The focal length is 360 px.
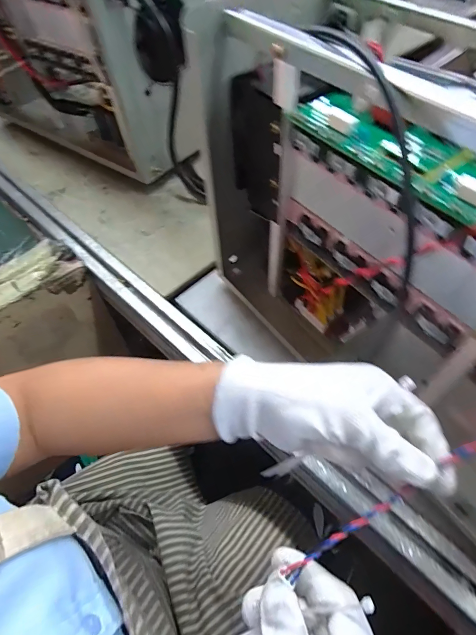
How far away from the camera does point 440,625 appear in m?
0.78

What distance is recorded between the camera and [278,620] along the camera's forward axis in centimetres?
20.5

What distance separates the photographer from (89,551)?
25.8cm

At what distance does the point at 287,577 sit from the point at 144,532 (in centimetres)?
34.8

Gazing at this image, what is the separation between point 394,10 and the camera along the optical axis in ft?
0.90

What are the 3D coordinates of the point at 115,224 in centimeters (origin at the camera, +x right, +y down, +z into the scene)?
(-19.8, -15.5, 59.7)

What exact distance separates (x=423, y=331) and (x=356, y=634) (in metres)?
0.20

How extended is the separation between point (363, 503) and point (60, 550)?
10.26 inches

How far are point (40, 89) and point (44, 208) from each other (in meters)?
0.25

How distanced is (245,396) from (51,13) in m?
0.67

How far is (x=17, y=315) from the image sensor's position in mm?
516

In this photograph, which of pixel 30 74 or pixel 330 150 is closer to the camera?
pixel 330 150

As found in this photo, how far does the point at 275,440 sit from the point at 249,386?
0.145ft

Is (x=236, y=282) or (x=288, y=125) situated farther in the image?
(x=236, y=282)

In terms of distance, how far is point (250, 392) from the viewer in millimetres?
240

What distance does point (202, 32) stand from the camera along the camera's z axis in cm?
28.5

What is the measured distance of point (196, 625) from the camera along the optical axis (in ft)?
1.34

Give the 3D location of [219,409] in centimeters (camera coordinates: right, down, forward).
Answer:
(-1.1, 6.2, 24.9)

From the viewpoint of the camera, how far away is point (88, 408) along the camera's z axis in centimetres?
28.8

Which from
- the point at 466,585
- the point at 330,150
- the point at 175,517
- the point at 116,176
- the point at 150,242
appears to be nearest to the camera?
the point at 330,150

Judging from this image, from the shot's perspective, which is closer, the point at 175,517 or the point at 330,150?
the point at 330,150

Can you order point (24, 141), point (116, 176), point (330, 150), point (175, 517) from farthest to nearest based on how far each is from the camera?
point (24, 141) > point (116, 176) > point (175, 517) > point (330, 150)

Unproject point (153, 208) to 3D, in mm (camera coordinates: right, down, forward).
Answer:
(-139, -185, 608)
